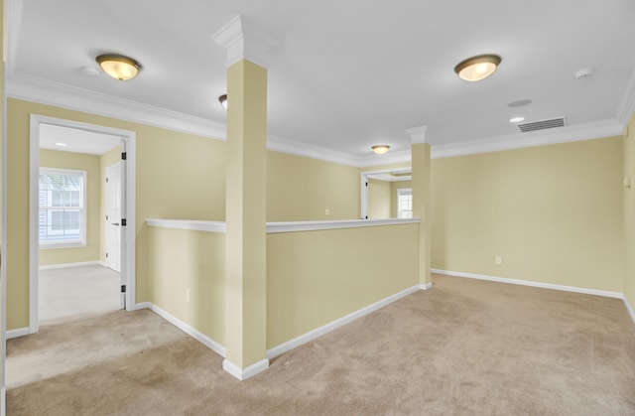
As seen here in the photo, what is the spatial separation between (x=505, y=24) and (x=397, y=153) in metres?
4.32

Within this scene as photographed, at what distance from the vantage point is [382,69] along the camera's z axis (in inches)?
108

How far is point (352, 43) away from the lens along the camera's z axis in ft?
7.62

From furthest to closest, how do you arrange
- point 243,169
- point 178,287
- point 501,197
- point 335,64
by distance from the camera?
point 501,197 > point 178,287 > point 335,64 > point 243,169

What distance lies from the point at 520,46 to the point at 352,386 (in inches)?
112

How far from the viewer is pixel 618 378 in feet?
7.07

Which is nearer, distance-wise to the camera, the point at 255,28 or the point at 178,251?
the point at 255,28

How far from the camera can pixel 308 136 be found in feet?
17.0

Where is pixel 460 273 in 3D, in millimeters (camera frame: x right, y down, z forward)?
(2612, 1193, 5473)

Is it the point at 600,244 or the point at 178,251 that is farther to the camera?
the point at 600,244

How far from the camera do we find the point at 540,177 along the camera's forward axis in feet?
15.5

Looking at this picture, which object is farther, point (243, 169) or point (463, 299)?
point (463, 299)

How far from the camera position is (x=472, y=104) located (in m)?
3.60

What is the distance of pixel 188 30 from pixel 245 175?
3.67 ft

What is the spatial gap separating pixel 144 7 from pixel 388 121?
319 centimetres

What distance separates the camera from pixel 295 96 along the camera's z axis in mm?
3414

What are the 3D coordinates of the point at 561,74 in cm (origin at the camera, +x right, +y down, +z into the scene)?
(227, -124, 280)

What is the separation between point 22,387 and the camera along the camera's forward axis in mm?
2027

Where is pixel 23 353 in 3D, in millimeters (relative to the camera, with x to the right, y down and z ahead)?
(-2452, 1216, 2504)

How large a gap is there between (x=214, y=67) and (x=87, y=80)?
1.36 metres

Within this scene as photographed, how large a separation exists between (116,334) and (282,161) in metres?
3.55

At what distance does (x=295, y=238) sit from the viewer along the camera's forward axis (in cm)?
264

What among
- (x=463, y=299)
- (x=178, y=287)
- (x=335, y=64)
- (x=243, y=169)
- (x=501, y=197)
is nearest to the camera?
(x=243, y=169)
